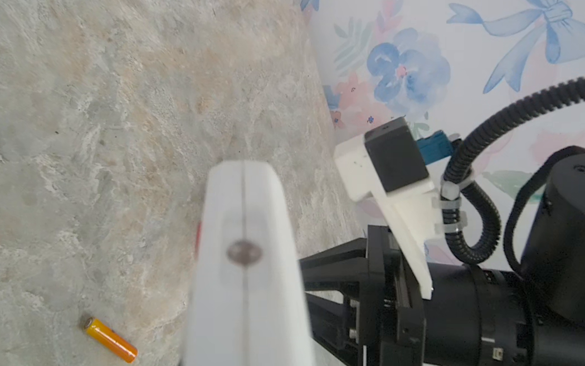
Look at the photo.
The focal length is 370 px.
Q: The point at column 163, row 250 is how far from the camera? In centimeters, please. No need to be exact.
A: I'd estimate 32 centimeters.
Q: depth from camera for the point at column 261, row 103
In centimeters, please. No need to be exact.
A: Depth: 52 centimeters.
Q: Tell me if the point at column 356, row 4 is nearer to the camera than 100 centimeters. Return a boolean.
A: true
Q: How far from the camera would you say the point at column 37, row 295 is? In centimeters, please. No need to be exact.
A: Looks like 22 centimeters.
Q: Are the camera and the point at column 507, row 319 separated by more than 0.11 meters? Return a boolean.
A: true
